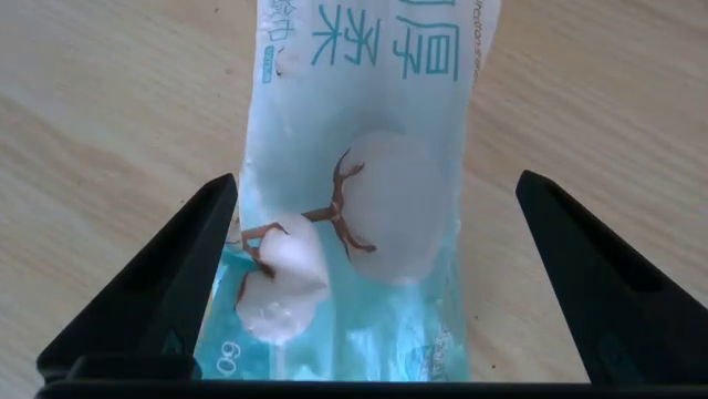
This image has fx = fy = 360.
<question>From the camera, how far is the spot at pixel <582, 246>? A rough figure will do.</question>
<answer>About 9 centimetres.</answer>
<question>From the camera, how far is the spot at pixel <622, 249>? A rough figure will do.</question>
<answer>About 8 centimetres.</answer>
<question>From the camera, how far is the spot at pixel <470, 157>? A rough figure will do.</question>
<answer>About 18 centimetres.</answer>
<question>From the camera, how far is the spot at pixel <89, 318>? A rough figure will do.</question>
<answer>About 7 centimetres.</answer>
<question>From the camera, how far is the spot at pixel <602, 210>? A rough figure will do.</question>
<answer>About 18 centimetres.</answer>
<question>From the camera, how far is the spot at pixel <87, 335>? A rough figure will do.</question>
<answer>About 7 centimetres.</answer>
